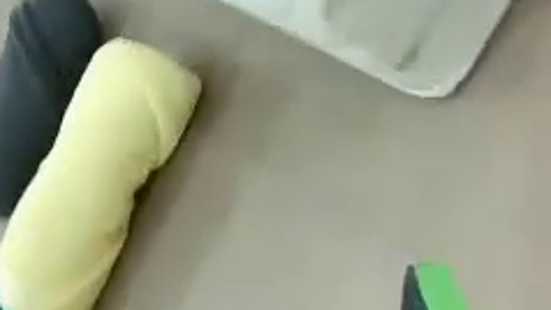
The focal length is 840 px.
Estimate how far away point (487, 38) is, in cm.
42.2
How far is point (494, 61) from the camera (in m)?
0.42
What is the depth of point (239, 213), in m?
0.53
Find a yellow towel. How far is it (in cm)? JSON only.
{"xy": [137, 96], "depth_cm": 56.0}
